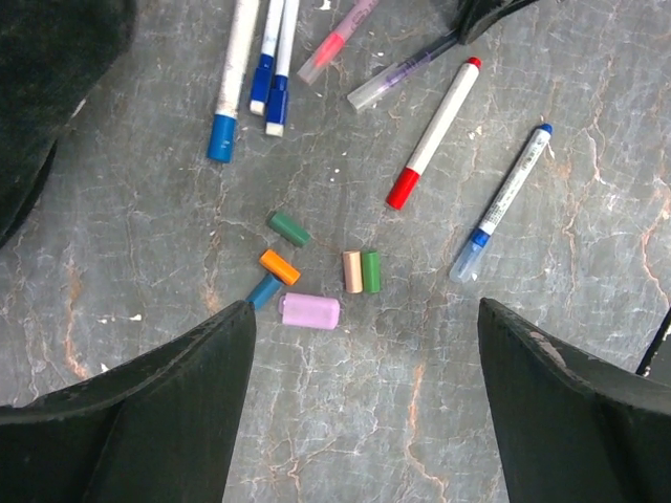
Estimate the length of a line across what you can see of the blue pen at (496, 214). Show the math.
Real span ≈ 13.5 cm
Edges: (457, 282), (549, 124)
Apparent span = √((549 − 457)² + (282 − 124)²) = 183 px
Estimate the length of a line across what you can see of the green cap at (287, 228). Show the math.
Real span ≈ 3.0 cm
Edges: (272, 217), (306, 241)
Apparent span = √((306 − 272)² + (241 − 217)²) = 42 px
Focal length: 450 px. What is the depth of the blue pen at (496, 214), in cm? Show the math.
Depth = focal length × real span / apparent span = 450 × 13.5 / 183 = 33.2 cm
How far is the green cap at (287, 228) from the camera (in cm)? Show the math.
Depth = focal length × real span / apparent span = 450 × 3.0 / 42 = 32.1 cm
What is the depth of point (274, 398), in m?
0.35
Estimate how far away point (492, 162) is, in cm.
34.3
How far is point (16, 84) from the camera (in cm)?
21.0
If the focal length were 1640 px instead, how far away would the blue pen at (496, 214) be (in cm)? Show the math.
Depth = focal length × real span / apparent span = 1640 × 13.5 / 183 = 121.0 cm
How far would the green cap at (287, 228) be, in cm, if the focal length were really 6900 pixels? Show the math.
Depth = focal length × real span / apparent span = 6900 × 3.0 / 42 = 492.9 cm
